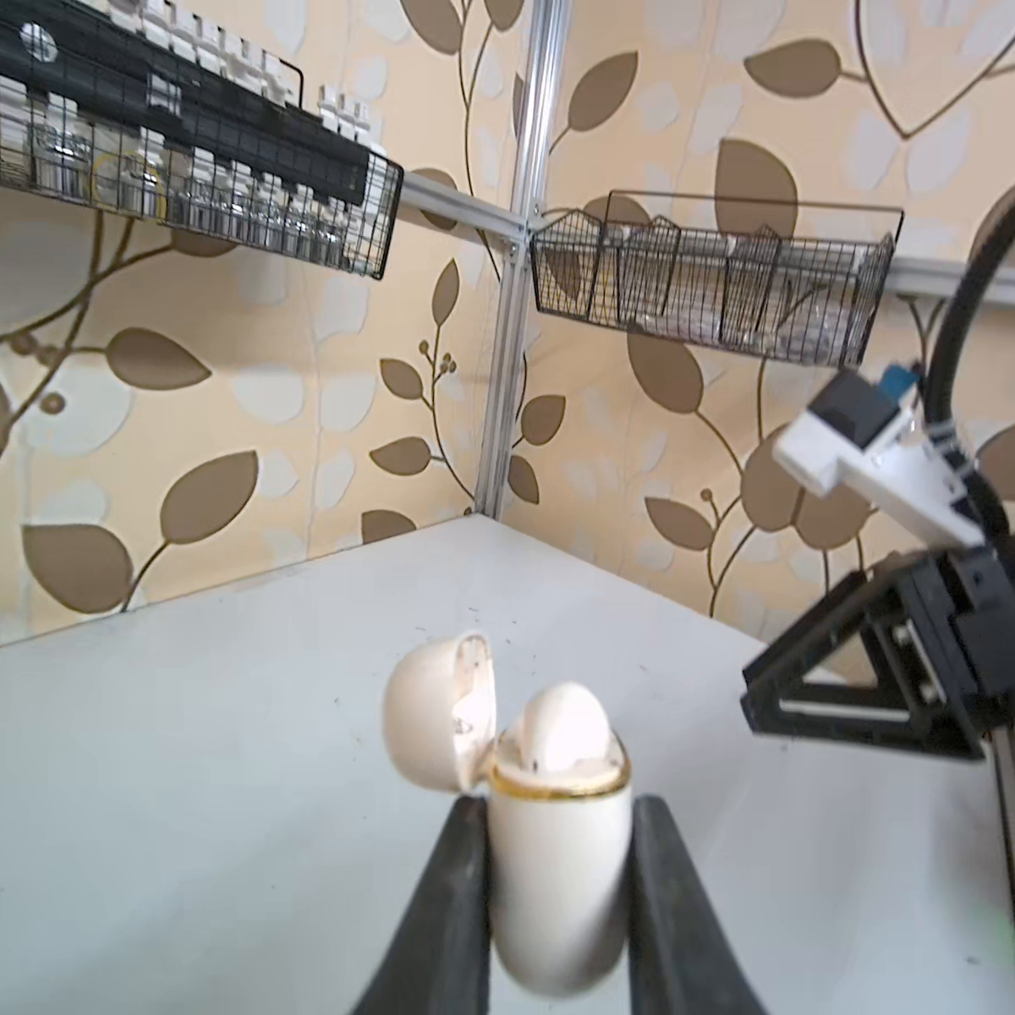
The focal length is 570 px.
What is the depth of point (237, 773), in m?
0.385
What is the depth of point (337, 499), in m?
0.723
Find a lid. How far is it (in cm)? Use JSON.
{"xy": [441, 685], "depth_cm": 9.0}
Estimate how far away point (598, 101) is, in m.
0.768
